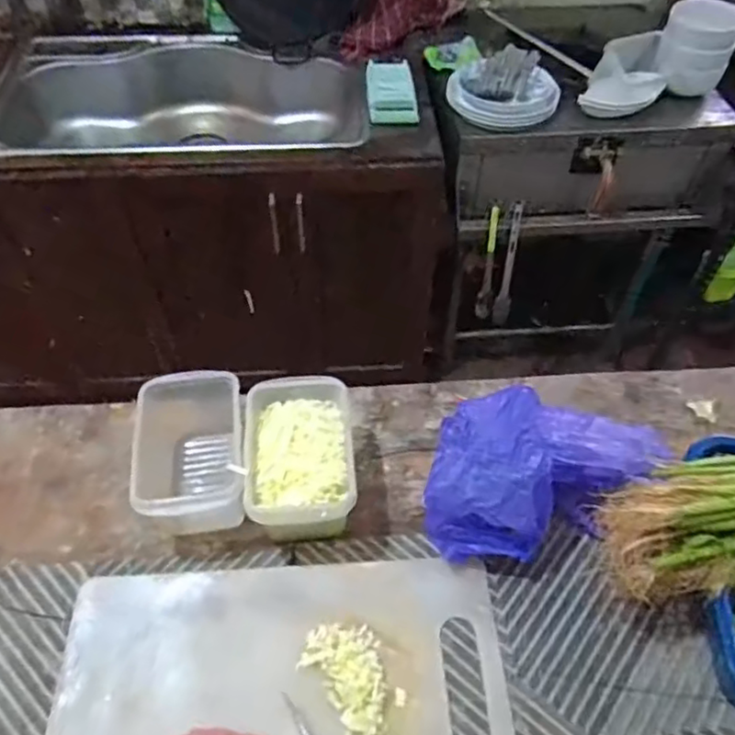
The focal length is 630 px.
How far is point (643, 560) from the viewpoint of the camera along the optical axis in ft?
1.718

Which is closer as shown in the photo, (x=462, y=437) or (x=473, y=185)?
(x=462, y=437)

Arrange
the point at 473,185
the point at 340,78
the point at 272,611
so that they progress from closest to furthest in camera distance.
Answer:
the point at 272,611, the point at 473,185, the point at 340,78

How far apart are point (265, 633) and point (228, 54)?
1.467 meters

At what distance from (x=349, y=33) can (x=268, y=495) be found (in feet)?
4.320

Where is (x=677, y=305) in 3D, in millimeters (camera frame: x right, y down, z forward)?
(785, -157, 1591)

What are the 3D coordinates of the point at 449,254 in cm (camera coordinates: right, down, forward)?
(20.3, -28.0, 155.0)

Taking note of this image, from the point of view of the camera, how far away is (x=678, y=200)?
1364 millimetres

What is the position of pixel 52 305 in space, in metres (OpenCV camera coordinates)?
(-0.771, -0.152, 1.540)

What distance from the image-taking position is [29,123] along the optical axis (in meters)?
1.543

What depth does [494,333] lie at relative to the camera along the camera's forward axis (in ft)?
5.929

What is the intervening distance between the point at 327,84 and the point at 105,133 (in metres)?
0.607

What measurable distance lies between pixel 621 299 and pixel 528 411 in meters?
1.214

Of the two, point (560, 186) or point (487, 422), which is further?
point (560, 186)

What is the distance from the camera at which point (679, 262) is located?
1.532 meters

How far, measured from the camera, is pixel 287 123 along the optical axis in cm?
168.0

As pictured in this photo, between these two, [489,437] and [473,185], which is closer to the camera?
[489,437]

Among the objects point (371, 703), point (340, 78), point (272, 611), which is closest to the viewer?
point (371, 703)

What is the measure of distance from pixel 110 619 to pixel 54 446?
243 millimetres

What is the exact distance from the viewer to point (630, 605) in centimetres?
60.3

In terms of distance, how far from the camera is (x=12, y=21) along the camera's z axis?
160.8 centimetres

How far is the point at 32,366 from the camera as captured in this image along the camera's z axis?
1.640m

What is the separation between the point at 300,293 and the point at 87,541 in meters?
0.926
